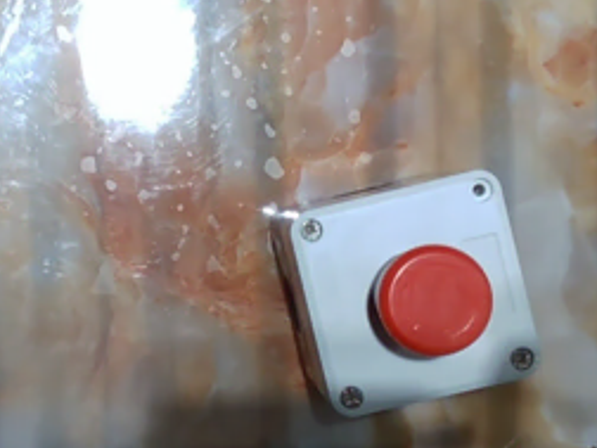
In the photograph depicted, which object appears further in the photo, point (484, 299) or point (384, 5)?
point (384, 5)

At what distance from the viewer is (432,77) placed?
0.440 meters

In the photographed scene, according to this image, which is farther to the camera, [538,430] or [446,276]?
[538,430]

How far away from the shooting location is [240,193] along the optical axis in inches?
16.97

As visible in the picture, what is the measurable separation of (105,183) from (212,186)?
4.3cm

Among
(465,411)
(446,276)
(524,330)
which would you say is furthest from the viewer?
(465,411)

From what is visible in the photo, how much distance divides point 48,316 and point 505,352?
0.174 metres

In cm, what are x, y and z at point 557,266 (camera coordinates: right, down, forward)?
(10.2, 1.7, 45.0)

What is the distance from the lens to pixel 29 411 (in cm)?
41.9

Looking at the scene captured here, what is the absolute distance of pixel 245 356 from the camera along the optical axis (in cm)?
43.3

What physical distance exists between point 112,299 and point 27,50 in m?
0.105

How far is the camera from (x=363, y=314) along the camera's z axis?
1.204 ft

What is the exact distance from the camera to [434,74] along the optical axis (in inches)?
17.32

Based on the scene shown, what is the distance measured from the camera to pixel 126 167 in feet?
1.390

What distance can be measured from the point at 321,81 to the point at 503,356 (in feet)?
0.432

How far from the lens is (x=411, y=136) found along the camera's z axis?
0.439m

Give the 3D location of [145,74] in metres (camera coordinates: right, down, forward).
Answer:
(-0.061, -0.060, 0.424)

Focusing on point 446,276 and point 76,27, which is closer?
point 446,276

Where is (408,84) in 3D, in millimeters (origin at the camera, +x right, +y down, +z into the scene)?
(43, -56, 439)

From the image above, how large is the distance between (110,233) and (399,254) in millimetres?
122

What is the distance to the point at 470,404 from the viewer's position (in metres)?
0.447

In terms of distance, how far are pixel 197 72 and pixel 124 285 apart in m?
0.091

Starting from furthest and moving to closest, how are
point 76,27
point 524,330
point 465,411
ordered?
1. point 465,411
2. point 76,27
3. point 524,330
